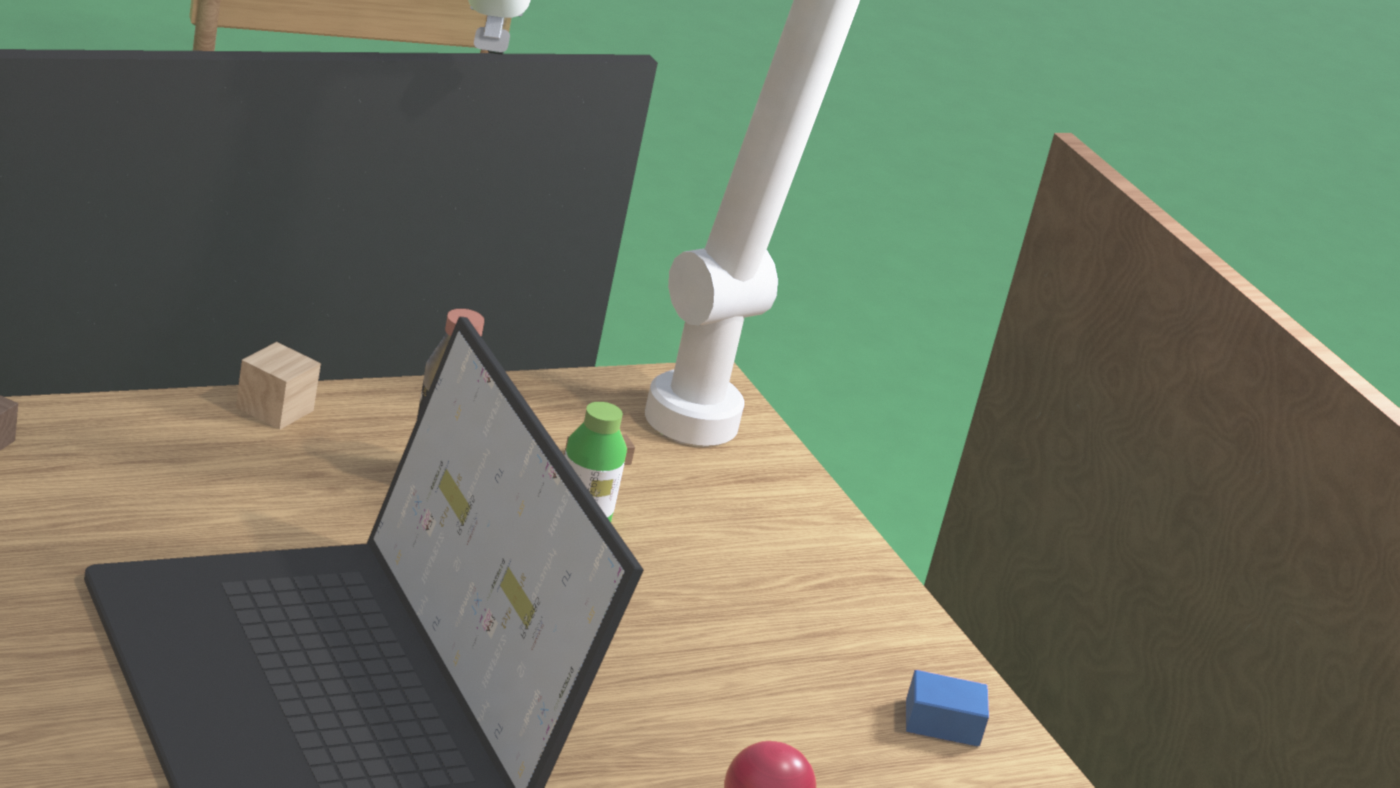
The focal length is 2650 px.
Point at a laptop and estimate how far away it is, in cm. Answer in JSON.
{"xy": [389, 619], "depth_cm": 203.2}
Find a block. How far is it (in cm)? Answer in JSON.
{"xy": [947, 708], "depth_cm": 204.6}
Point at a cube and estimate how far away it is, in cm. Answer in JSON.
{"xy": [277, 385], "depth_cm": 224.7}
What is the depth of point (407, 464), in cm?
207.7
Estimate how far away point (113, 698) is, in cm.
190.0
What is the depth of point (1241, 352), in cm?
234.2
